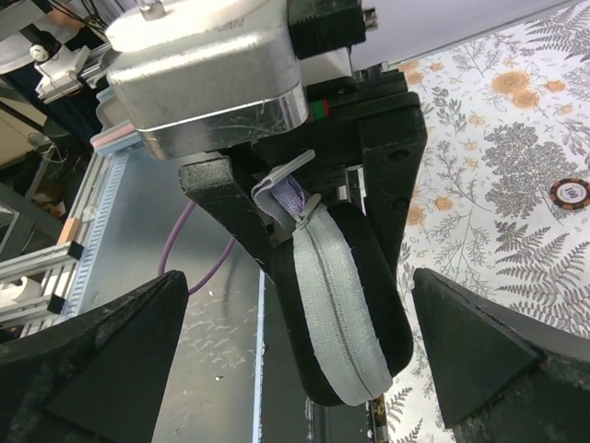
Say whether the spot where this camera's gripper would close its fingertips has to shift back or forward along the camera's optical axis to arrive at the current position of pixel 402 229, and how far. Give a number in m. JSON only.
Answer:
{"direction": "forward", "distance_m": 0.026}

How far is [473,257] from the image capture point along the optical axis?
43.0 centimetres

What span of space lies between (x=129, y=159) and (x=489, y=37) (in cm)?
70.7

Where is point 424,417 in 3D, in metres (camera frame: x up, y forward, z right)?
(-0.183, 0.367, 0.121)

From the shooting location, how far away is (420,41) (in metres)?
0.707

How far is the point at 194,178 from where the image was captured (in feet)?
0.481

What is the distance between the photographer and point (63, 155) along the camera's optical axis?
232.2cm

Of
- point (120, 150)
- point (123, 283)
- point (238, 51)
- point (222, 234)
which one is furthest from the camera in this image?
point (120, 150)

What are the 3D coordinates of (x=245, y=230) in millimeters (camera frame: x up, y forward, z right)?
(-4, 170, -21)

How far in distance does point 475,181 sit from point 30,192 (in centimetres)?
246.5

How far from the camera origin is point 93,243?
2.403 feet

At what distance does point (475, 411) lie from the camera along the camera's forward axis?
0.310 ft

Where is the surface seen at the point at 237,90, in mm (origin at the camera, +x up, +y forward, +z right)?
(29, 88, -13)

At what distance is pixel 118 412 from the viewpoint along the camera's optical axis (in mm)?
94

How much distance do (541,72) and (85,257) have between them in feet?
2.566

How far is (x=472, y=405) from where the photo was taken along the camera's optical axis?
0.096 metres

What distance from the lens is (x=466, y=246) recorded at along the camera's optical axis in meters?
0.440

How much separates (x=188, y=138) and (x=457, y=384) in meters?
0.095

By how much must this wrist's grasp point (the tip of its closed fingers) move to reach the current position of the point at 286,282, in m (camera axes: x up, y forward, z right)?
(-0.004, 0.005, -0.005)

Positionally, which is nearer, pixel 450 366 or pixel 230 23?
pixel 230 23

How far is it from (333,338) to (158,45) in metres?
0.105

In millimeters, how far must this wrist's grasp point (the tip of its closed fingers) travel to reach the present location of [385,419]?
301

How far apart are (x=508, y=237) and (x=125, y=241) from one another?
59.4 centimetres

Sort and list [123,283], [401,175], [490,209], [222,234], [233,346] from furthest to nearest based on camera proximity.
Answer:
[123,283]
[222,234]
[233,346]
[490,209]
[401,175]

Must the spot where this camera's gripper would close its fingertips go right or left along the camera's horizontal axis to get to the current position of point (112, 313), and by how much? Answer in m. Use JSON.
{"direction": "left", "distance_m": 0.047}

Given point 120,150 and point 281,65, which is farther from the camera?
point 120,150

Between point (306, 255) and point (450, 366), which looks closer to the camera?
point (450, 366)
